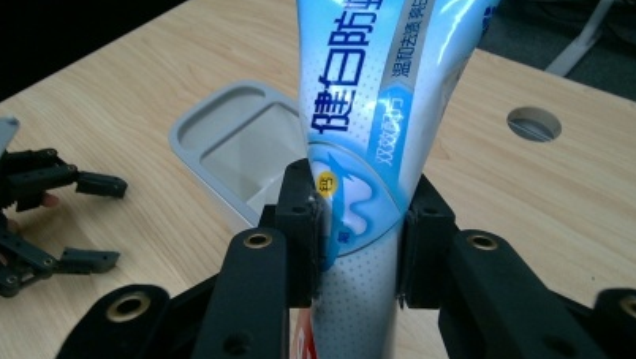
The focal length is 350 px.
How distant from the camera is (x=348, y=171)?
0.257ft

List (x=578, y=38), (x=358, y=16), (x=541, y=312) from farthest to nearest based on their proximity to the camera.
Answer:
(x=578, y=38) → (x=358, y=16) → (x=541, y=312)

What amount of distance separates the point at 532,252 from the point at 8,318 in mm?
419

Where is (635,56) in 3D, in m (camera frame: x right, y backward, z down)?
(1.235, -1.310, -0.481)

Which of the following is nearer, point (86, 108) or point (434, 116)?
point (434, 116)

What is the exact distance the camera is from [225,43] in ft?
1.56

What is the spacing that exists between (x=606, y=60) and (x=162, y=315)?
1.77m

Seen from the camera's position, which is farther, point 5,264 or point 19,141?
point 19,141

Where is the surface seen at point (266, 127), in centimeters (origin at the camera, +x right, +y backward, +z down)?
(-3.5, -23.7, -3.6)

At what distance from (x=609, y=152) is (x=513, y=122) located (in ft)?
0.28

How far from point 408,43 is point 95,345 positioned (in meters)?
0.08

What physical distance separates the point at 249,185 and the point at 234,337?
0.20 m

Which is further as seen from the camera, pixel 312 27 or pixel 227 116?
pixel 227 116

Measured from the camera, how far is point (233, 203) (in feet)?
0.60

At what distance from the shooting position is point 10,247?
244 millimetres

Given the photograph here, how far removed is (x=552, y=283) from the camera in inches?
9.79

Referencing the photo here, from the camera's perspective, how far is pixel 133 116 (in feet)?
1.34

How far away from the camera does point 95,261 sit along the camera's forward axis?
27.1 cm

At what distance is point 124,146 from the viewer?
38.1cm

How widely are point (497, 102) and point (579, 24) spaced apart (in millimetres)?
1563

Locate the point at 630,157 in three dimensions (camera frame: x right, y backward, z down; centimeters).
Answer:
(28.2, -30.4, -2.0)

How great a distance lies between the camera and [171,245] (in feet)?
0.99

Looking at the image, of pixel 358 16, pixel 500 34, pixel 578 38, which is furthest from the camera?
pixel 500 34
